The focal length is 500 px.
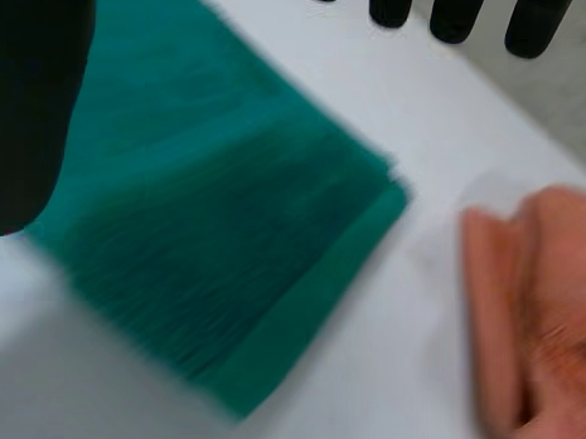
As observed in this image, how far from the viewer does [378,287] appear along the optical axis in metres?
0.24

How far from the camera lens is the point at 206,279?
0.622ft

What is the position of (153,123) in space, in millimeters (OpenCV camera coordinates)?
(-63, -43, 224)

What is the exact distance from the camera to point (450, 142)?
1.295ft

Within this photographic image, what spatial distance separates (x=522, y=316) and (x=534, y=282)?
0.02 m

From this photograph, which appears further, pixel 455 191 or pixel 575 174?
pixel 575 174

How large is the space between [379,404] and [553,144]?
1.560 ft

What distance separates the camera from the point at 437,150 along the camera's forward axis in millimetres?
372

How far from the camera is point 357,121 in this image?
0.33m

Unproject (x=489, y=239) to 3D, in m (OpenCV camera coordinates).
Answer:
(0.118, 0.012, 0.296)

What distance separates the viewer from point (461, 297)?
0.27 m

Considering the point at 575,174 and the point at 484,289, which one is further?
the point at 575,174

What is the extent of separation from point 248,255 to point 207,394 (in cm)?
6.1

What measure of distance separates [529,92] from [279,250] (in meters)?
0.47

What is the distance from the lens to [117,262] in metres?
0.17

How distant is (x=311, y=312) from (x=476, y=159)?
259mm

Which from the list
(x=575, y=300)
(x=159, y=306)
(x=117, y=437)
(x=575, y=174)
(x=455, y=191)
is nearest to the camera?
(x=117, y=437)

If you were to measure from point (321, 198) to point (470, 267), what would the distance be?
96 mm

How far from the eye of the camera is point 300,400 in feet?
0.60

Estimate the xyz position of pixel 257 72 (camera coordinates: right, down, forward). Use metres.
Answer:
(-0.021, -0.088, 0.294)

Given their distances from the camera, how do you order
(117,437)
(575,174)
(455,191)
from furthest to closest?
(575,174) > (455,191) > (117,437)

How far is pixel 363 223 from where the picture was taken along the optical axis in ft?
0.86
